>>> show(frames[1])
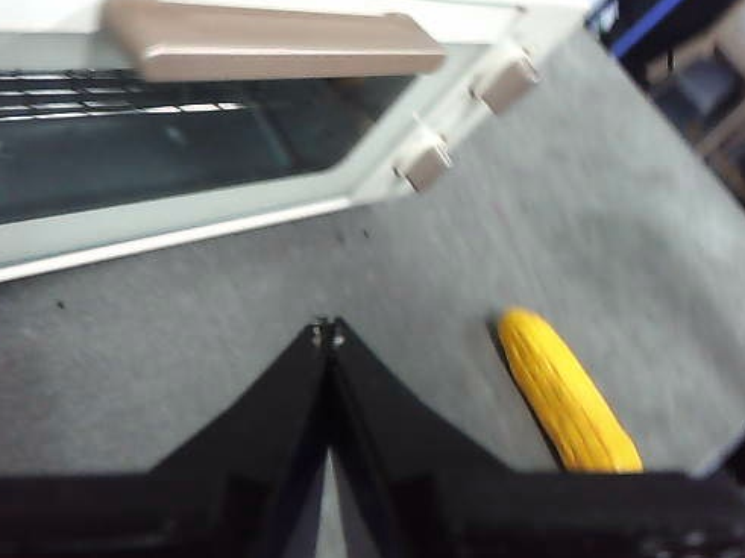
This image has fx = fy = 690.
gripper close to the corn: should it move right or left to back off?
left
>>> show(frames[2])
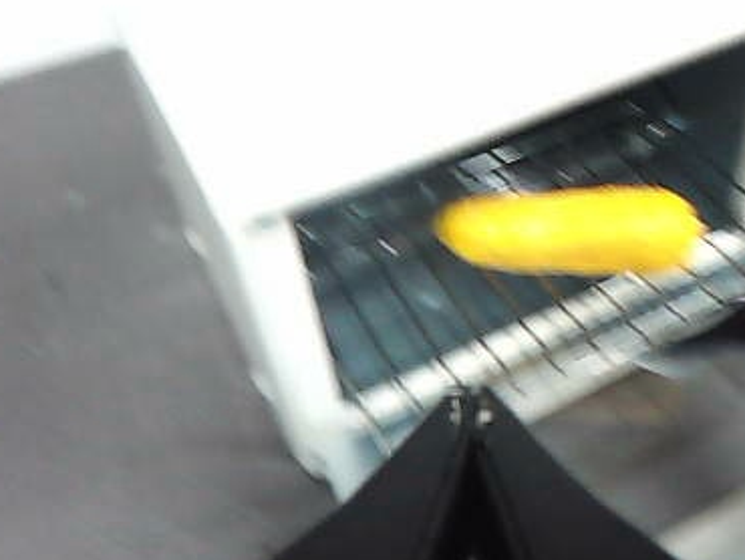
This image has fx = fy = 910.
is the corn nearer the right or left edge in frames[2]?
right
